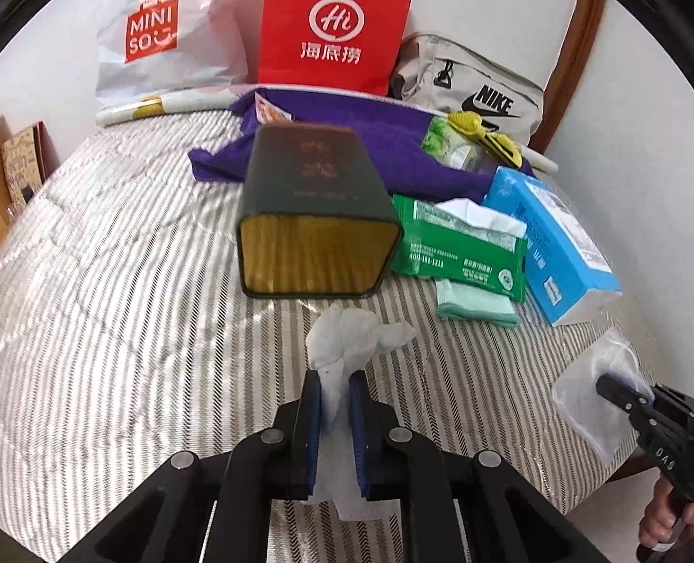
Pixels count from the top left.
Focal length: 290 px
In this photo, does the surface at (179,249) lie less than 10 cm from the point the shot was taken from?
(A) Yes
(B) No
(B)
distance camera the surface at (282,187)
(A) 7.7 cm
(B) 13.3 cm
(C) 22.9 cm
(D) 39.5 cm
(B)
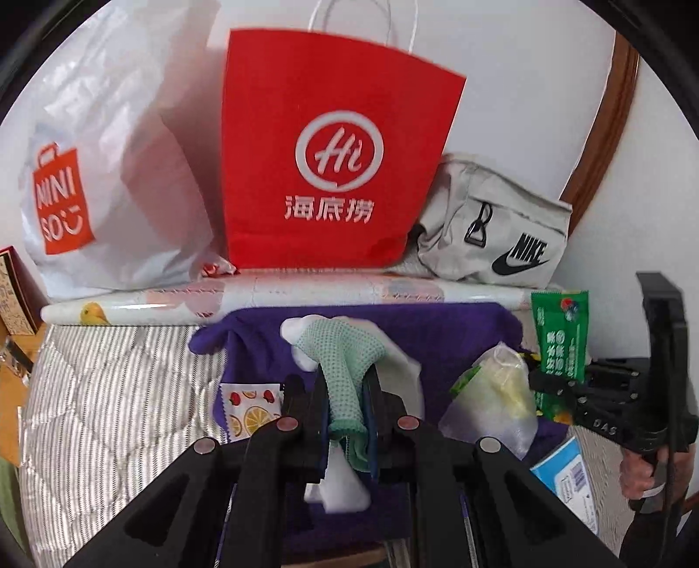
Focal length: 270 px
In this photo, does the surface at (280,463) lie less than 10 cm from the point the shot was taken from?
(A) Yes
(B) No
(A)
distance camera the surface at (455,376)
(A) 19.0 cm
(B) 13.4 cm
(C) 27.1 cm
(C)
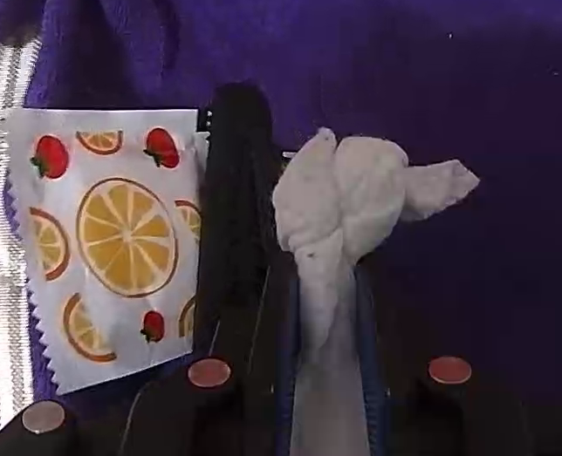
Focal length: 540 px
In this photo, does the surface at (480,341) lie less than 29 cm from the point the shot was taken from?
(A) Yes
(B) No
(A)
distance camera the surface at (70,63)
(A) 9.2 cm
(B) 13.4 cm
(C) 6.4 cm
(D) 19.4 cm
(B)
